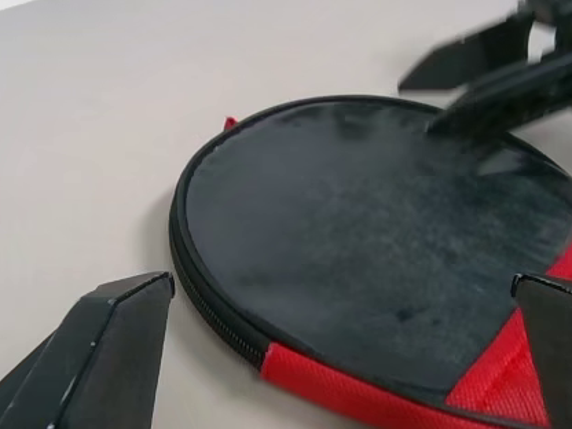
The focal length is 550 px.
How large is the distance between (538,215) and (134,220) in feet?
0.592

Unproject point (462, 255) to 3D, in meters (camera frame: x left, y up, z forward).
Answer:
(-0.069, -0.016, 0.211)

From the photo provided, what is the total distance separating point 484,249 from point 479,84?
0.096 meters

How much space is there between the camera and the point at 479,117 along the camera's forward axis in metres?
0.272

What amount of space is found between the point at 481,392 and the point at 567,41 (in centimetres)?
17.8

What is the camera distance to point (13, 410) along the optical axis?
6.0 cm

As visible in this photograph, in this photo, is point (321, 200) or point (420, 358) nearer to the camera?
point (420, 358)

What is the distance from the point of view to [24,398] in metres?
0.062

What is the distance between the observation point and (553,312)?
0.088m

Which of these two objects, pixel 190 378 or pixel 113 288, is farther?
pixel 190 378

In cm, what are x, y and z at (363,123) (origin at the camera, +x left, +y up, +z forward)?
(-4.1, 4.8, 29.0)

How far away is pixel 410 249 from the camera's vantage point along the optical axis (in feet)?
0.707

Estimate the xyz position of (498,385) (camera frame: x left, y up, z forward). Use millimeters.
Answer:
(-66, -54, 165)

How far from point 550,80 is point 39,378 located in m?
0.255

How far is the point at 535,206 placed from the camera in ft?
0.799

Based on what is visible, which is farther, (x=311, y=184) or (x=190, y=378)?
(x=311, y=184)

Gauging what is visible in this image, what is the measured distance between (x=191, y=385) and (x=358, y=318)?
61 mm

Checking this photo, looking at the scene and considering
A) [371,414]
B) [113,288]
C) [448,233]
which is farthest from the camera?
[448,233]

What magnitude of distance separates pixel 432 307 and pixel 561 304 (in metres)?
0.111

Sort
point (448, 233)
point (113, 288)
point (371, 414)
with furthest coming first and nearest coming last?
point (448, 233) > point (371, 414) > point (113, 288)

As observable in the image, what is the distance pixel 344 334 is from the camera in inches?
7.14

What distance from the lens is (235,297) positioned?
19.0 cm

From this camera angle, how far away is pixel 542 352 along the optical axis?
0.091 metres
